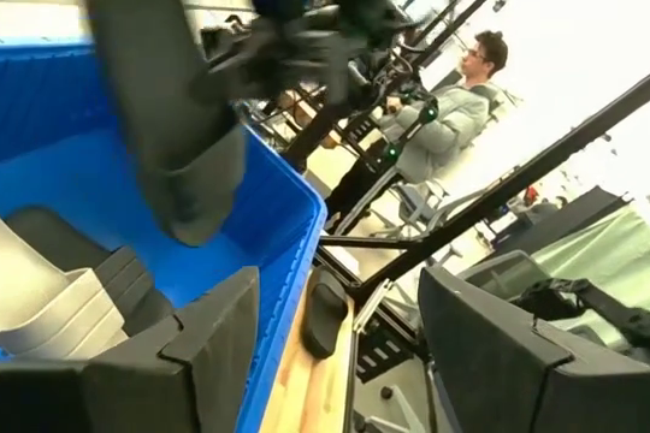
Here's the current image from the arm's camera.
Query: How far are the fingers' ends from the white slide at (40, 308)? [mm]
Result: 379 mm
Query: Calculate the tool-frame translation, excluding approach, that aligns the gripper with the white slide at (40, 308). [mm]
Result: left by 270 mm, then down by 150 mm
